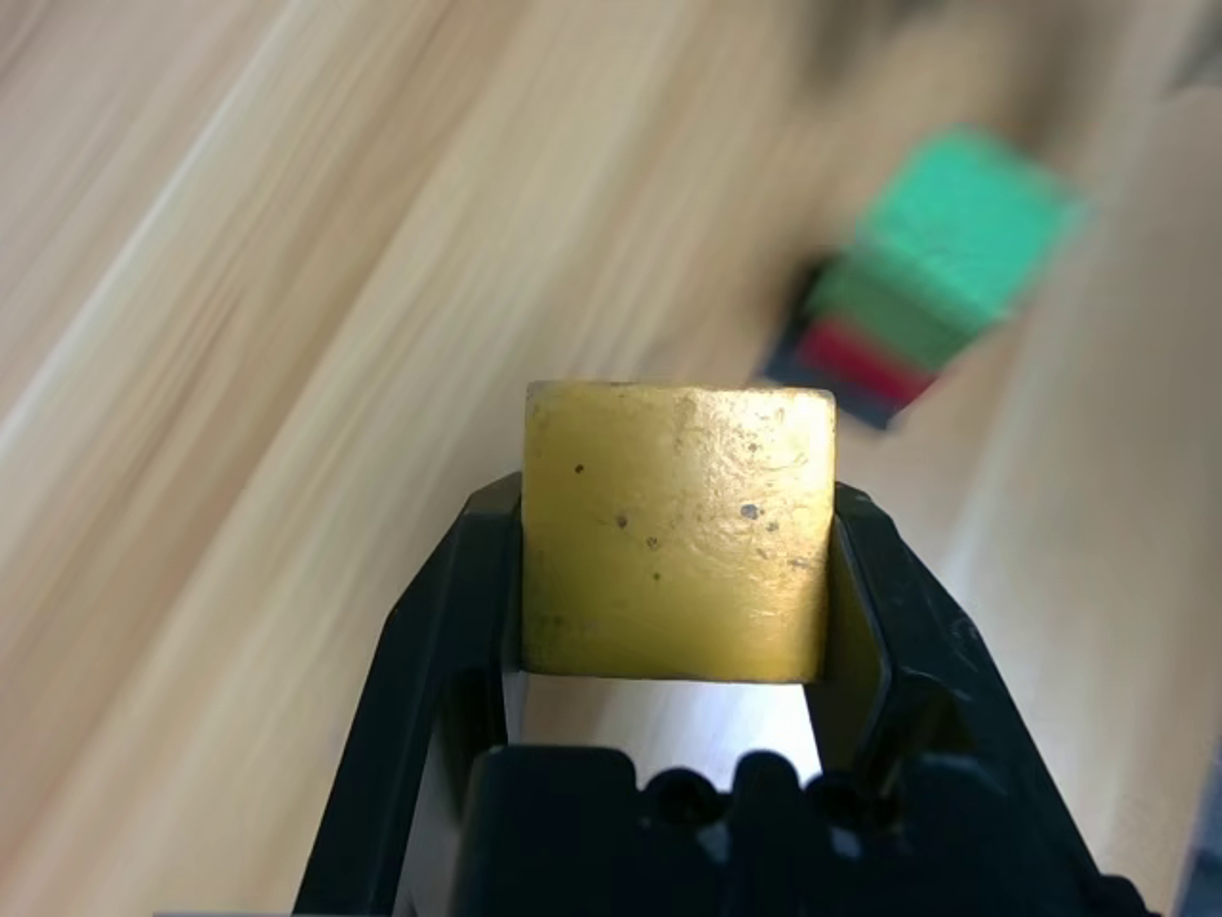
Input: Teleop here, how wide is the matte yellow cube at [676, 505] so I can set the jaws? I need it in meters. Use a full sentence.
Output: A grasp on the matte yellow cube at [676, 505] requires a jaw opening of about 0.040 meters.
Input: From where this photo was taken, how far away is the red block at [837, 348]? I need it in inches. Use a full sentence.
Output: Looking through the camera, the red block at [837, 348] is about 8.9 inches away.
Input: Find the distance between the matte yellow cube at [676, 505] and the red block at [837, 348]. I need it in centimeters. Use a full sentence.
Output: The distance separating the matte yellow cube at [676, 505] and the red block at [837, 348] is roughly 14.8 centimeters.
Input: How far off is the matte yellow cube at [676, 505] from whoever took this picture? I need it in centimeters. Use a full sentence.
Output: Looking through the camera, the matte yellow cube at [676, 505] is about 9.7 centimeters away.
